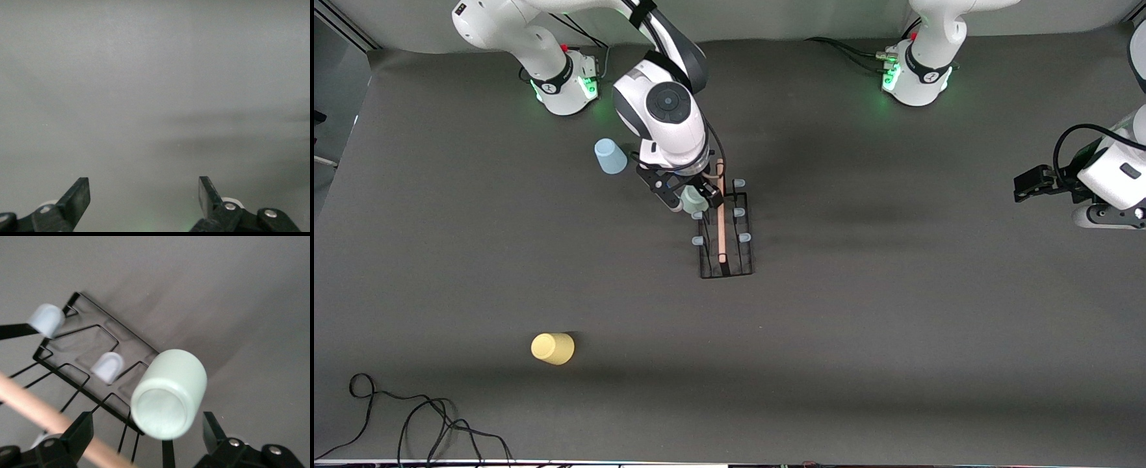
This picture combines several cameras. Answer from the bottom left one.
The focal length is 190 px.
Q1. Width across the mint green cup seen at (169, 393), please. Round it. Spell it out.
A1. Six centimetres

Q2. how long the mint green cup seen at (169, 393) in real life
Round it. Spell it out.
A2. Nine centimetres

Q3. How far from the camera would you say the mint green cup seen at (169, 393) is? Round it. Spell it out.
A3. Fifteen centimetres

